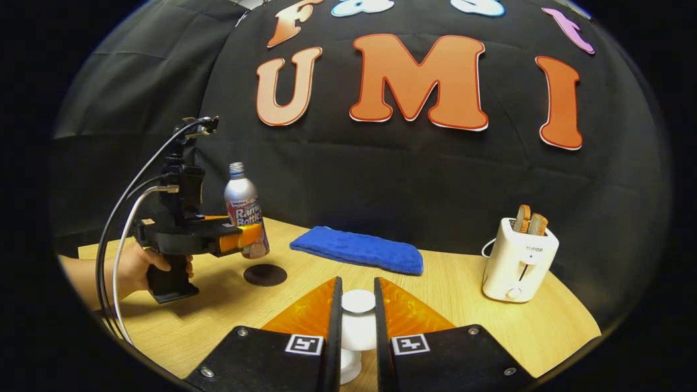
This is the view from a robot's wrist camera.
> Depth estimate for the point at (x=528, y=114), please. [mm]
approximately 340 mm
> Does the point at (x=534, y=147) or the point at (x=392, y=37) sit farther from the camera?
the point at (x=392, y=37)
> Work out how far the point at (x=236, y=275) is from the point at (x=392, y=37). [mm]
approximately 798 mm
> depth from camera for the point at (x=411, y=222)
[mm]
approximately 570 mm
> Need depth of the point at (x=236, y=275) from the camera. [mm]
approximately 383 mm
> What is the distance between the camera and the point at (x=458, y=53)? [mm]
approximately 367 mm
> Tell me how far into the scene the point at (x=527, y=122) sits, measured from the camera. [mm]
approximately 348 mm
